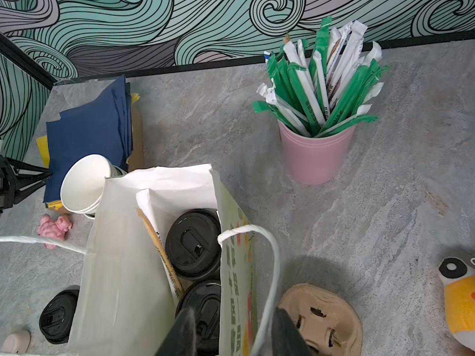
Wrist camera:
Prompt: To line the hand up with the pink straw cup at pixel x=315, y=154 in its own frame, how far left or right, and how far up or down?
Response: 12.3 centimeters right, 3.2 centimeters down

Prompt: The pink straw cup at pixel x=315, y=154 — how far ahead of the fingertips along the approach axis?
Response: 26.2 centimeters

